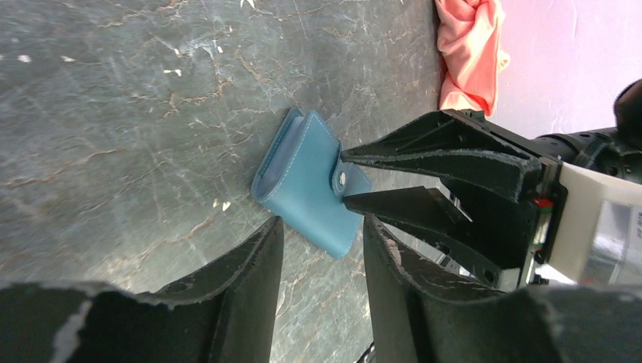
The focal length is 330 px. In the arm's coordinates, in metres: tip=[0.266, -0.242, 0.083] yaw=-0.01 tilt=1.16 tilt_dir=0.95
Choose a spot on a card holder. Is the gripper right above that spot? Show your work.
Card holder: pixel (303, 181)
Where the gripper would land: (220, 212)
Error right in the picture ~ 0.048 m
Error up in the picture ~ 0.017 m
Picture right, in the arm's axes = (cos(yaw), sin(yaw)) = (cos(-0.01), sin(-0.01)) = (1.000, -0.010)
Picture up, in the arm's axes = (-sin(yaw), cos(yaw)) = (0.010, 1.000)
Move = error right * picture right + error up * picture up = 0.048 * (1.000, -0.010) + 0.017 * (0.010, 1.000) = (0.048, 0.017) m
Target = tip + move = (0.266, -0.242) + (0.048, 0.017) = (0.314, -0.225) m
Distance to move = sqrt(0.048**2 + 0.017**2) = 0.051 m
Lined up (within 0.02 m)? 0.051 >= 0.02, so no
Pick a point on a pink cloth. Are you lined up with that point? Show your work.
Pink cloth: pixel (471, 18)
Where the gripper would land: (220, 212)
Error right in the picture ~ 0.354 m
Error up in the picture ~ 0.229 m
Picture right, in the arm's axes = (cos(yaw), sin(yaw)) = (cos(-0.01), sin(-0.01)) = (1.000, -0.010)
Picture up, in the arm's axes = (-sin(yaw), cos(yaw)) = (0.010, 1.000)
Move = error right * picture right + error up * picture up = 0.354 * (1.000, -0.010) + 0.229 * (0.010, 1.000) = (0.356, 0.225) m
Target = tip + move = (0.266, -0.242) + (0.356, 0.225) = (0.622, -0.017) m
Distance to move = sqrt(0.356**2 + 0.225**2) = 0.421 m
Lined up (within 0.02 m)? 0.421 >= 0.02, so no
